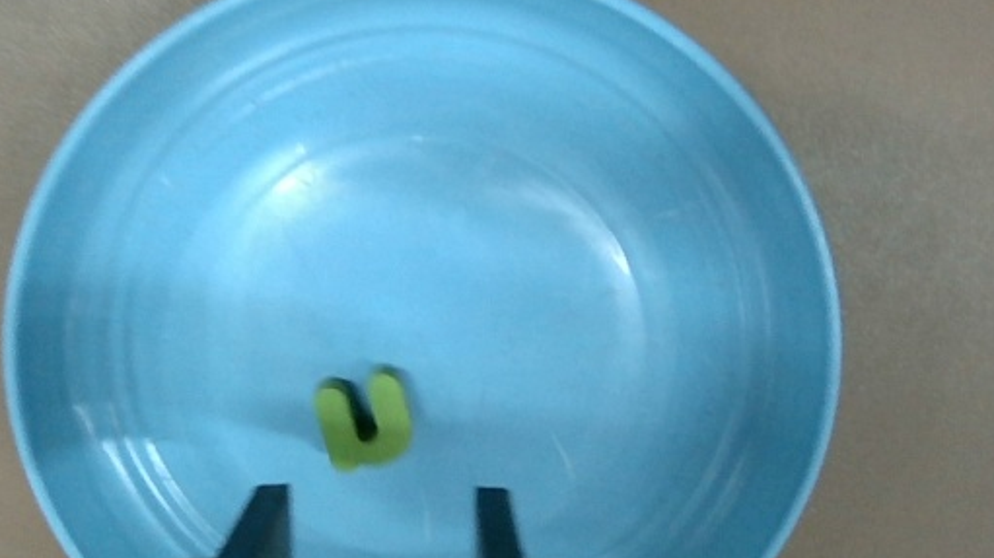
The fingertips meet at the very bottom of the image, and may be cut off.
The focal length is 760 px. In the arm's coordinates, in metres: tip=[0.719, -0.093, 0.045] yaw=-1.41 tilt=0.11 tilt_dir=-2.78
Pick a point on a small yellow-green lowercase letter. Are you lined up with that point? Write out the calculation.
Small yellow-green lowercase letter: at (362, 418)
Spot straight below the gripper: (385, 467)
Error right in the picture ≈ -0.006 m
Error up in the picture ≈ 0.015 m
Picture right, in the arm's axes = (cos(yaw), sin(yaw)) = (cos(-1.41), sin(-1.41)) = (0.160, -0.987)
Picture up, in the arm's axes = (-sin(yaw), cos(yaw)) = (0.987, 0.160)
Move = error right × picture right + error up × picture up = -0.006 × (0.160, -0.987) + 0.015 × (0.987, 0.160) = (0.014, 0.008) m
New position = tip + move = (0.719, -0.093) + (0.014, 0.008) = (0.733, -0.085) m
Distance to move = √(0.014² + 0.008²) = 0.016 m
Lined up (within 0.02 m)? 0.016 < 0.02, so yes
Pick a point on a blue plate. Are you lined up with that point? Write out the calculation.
Blue plate: at (421, 127)
Spot straight below the gripper: (385, 467)
Error right in the picture ≈ 0.012 m
Error up in the picture ≈ 0.091 m
Picture right, in the arm's axes = (cos(yaw), sin(yaw)) = (cos(-1.41), sin(-1.41)) = (0.160, -0.987)
Picture up, in the arm's axes = (-sin(yaw), cos(yaw)) = (0.987, 0.160)
Move = error right × picture right + error up × picture up = 0.012 × (0.160, -0.987) + 0.091 × (0.987, 0.160) = (0.092, 0.003) m
New position = tip + move = (0.719, -0.093) + (0.092, 0.003) = (0.811, -0.090) m
Distance to move = √(0.092² + 0.003²) = 0.092 m
Lined up (within 0.02 m)? 0.092 ≥ 0.02, so no
